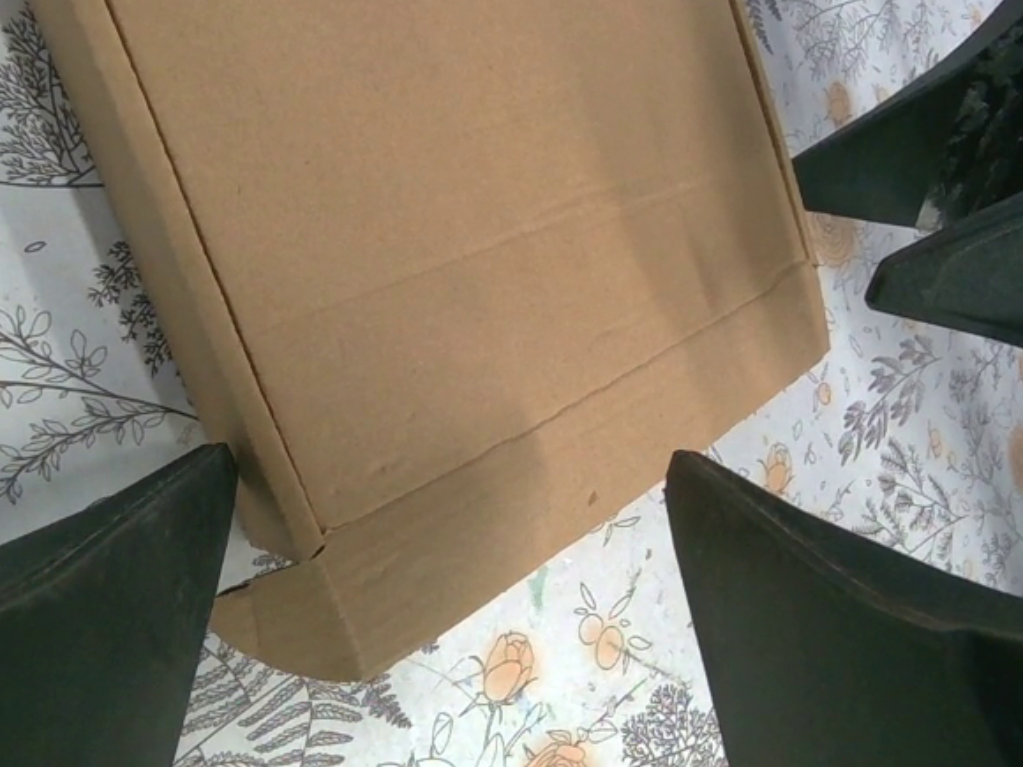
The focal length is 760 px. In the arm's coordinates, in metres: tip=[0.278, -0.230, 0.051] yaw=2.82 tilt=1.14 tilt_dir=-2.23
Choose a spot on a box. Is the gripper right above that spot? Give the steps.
Box: pixel (438, 150)
Going straight down, the gripper lands at: (425, 466)
Error right in the image ≈ 0.001 m
Error up in the image ≈ 0.069 m
Image right, in the arm's axes = (cos(yaw), sin(yaw)) = (cos(2.82), sin(2.82)) = (-0.949, 0.316)
Image up, in the arm's axes = (-sin(yaw), cos(yaw)) = (-0.316, -0.949)
Move = error right × image right + error up × image up = 0.001 × (-0.949, 0.316) + 0.069 × (-0.316, -0.949) = (-0.023, -0.065) m
Goal = tip + move = (0.278, -0.230) + (-0.023, -0.065) = (0.255, -0.295) m
Distance to move = √((-0.023)² + (-0.065)²) = 0.069 m
Lined up (within 0.02 m)? 0.069 ≥ 0.02, so no
